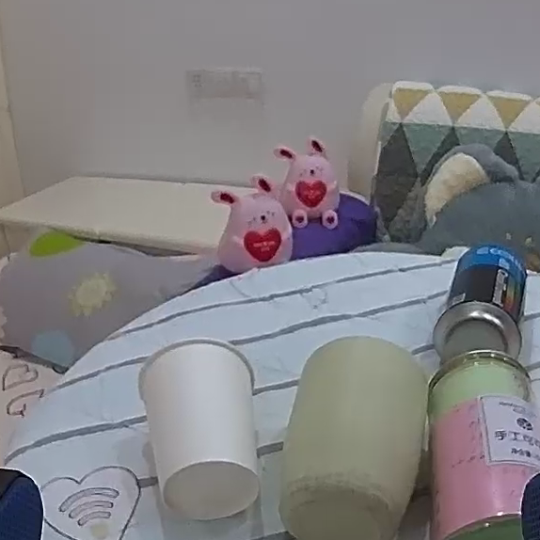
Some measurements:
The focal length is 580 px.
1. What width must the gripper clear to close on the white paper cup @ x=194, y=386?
6cm
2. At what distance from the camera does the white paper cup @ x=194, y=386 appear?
32cm
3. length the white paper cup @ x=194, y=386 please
10cm
